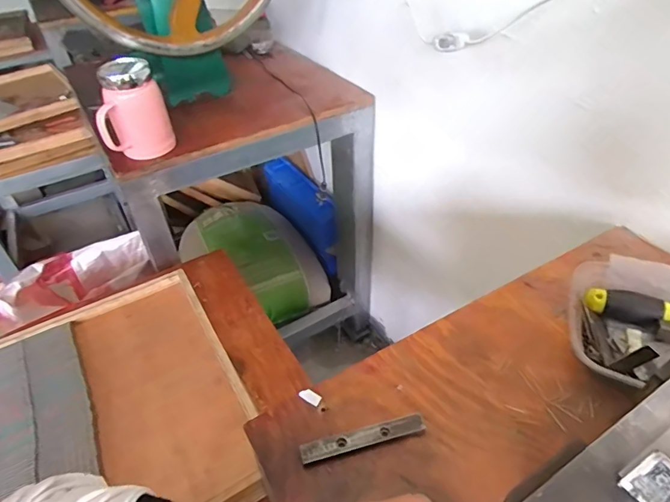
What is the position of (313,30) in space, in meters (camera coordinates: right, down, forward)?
(-0.049, -0.499, 1.026)

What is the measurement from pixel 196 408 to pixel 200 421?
2.1cm

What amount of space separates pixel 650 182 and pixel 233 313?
62.0 centimetres

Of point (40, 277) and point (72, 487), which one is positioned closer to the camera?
point (72, 487)

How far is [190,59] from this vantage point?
81.0 cm

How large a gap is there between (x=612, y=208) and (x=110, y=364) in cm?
72.3

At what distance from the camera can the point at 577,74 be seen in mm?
564

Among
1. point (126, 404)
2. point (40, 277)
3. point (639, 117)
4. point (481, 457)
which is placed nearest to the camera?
point (481, 457)

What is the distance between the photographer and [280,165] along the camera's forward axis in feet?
4.456

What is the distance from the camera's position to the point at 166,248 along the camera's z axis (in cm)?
90.5

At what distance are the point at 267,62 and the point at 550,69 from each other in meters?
0.695

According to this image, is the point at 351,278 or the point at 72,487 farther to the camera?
the point at 351,278

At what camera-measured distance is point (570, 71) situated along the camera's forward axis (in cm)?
56.8

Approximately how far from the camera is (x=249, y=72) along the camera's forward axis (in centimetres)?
101.7

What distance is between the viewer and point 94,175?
5.424 ft

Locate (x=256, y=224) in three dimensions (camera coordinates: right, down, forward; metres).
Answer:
(-0.224, -0.074, 1.291)

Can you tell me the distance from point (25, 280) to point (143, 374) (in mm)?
455

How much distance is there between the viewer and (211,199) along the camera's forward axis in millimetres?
1550

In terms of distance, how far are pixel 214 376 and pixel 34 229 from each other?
143.6 cm

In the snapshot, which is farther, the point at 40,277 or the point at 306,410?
the point at 40,277

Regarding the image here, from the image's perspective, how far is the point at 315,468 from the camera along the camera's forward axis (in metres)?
0.357

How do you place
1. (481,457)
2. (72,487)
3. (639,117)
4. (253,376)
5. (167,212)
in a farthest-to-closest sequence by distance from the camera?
1. (167,212)
2. (253,376)
3. (639,117)
4. (481,457)
5. (72,487)

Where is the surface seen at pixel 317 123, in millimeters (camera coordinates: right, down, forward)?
(-33, -240, 858)
